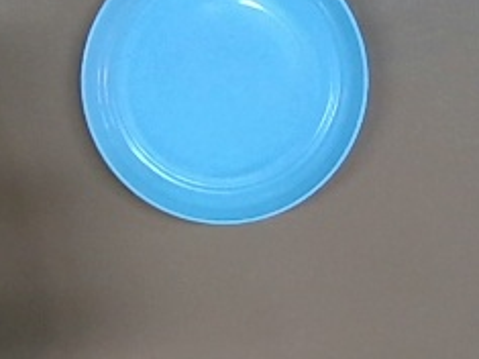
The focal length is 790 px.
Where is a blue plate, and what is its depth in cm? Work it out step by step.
Position in the image: (225, 62)
Edges: (82, 80), (367, 80)
Apparent span = 367 - 82 = 285 px
Actual span ≈ 19.7 cm
Depth = focal length · actual span / apparent span = 790 · 19.7 / 285 = 54.6 cm
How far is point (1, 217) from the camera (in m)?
0.60
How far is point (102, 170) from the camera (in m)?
0.59
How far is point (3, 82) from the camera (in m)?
0.57
